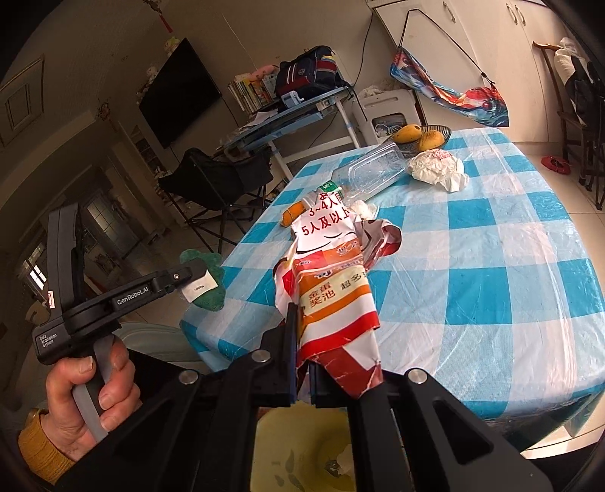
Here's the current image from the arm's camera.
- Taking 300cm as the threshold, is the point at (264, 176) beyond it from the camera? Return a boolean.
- false
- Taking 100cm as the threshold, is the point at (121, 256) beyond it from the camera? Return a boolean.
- true
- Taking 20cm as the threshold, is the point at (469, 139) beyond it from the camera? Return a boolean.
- true
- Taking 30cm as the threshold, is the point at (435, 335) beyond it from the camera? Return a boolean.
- false
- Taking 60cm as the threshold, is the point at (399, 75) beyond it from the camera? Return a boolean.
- true
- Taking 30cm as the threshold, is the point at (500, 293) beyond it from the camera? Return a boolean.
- false
